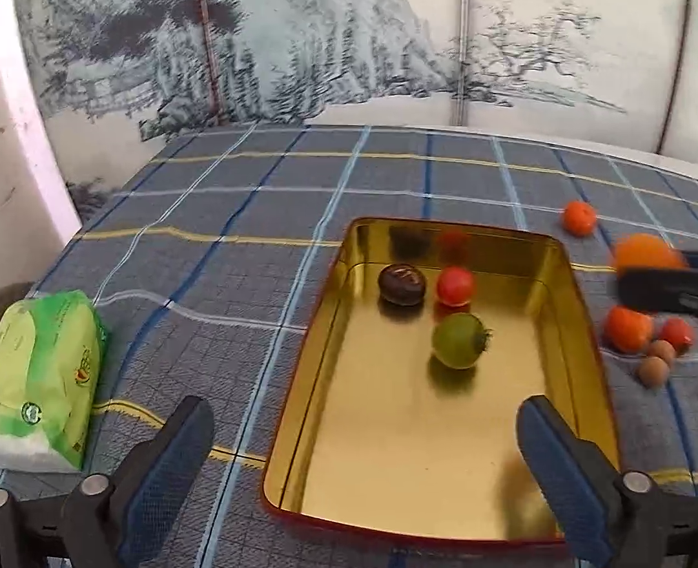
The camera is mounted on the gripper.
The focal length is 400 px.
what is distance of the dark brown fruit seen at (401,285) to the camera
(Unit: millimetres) 300 mm.
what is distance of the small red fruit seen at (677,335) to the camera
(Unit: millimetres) 235 mm.
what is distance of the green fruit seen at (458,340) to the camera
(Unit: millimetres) 244 mm.
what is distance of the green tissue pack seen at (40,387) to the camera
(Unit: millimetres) 198 mm.
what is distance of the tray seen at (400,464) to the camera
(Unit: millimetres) 213 mm.
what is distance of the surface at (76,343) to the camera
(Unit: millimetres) 237 mm.
